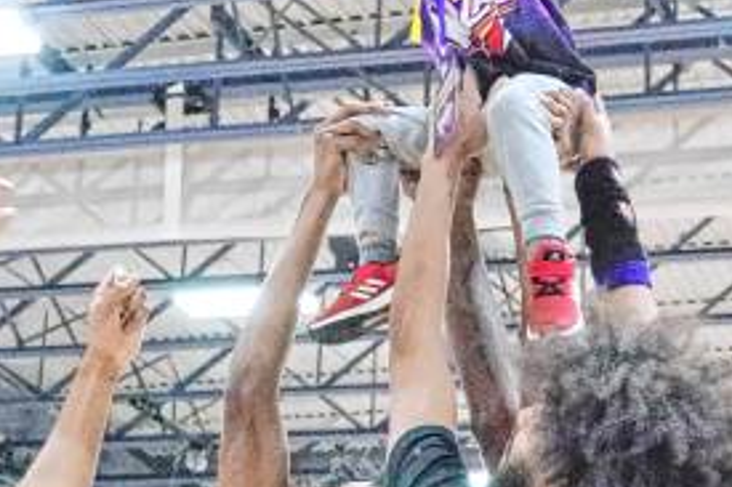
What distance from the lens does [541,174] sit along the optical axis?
14.0 ft

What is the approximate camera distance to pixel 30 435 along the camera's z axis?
2422cm

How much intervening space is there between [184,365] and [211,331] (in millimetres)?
1894

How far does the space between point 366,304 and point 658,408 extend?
1.81 meters

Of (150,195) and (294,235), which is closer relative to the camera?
(294,235)

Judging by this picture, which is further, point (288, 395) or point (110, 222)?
point (288, 395)

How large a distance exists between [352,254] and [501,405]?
41.8ft

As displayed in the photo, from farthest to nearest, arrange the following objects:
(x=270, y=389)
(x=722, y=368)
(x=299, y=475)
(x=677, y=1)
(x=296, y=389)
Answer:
1. (x=299, y=475)
2. (x=296, y=389)
3. (x=677, y=1)
4. (x=270, y=389)
5. (x=722, y=368)

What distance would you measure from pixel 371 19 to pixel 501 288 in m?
3.30

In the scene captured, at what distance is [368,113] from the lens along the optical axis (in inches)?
170

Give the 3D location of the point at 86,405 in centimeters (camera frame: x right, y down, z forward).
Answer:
(-57, 33, 412)

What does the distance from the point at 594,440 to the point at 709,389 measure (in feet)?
0.67

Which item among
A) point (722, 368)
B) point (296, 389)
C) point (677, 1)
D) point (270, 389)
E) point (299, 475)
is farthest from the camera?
point (299, 475)

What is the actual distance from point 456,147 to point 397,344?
34.0 inches

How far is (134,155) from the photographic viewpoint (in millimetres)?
15520

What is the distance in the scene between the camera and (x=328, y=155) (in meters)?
3.92

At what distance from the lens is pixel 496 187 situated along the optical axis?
1454 centimetres

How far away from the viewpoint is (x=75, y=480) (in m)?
4.15

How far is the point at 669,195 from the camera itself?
14.4m

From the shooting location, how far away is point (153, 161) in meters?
15.4

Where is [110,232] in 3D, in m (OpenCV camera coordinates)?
(-1.94, -0.08, 15.31)

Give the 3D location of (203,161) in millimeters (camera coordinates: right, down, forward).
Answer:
(-1233, -627, 15264)

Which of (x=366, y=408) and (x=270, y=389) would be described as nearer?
(x=270, y=389)
